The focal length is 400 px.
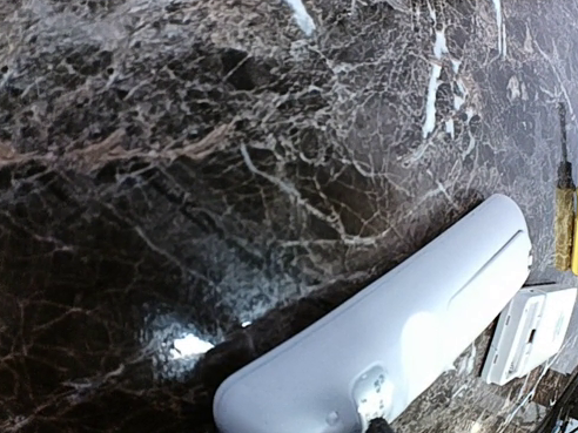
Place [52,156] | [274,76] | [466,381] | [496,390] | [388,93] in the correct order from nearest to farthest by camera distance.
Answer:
[52,156], [274,76], [388,93], [466,381], [496,390]

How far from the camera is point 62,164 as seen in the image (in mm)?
64

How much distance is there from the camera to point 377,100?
10.8cm

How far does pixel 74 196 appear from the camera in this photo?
6.6 centimetres

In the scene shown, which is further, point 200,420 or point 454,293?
point 454,293

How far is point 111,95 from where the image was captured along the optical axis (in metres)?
0.07

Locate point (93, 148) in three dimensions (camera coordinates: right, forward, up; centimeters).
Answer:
(-3.5, 6.7, 1.3)

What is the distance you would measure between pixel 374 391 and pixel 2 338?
86 millimetres

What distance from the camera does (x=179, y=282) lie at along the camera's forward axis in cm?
8.2

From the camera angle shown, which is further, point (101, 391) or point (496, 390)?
point (496, 390)

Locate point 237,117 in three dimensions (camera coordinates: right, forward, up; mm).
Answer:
(-11, 83, 21)

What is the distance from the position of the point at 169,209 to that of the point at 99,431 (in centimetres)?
5.3

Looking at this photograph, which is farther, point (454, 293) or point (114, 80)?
point (454, 293)

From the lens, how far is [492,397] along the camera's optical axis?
0.729 feet

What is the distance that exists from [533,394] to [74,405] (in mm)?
388

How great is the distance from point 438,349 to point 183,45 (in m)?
0.10

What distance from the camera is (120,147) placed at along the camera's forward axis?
7.0 cm

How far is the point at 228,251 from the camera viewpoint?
0.288ft

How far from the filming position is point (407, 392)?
0.10m

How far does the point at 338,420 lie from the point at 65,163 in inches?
3.21

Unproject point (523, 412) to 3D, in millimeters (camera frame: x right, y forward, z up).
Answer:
(218, 299, -180)

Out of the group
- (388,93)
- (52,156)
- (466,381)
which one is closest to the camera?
(52,156)

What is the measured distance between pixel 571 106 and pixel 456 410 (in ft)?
0.71
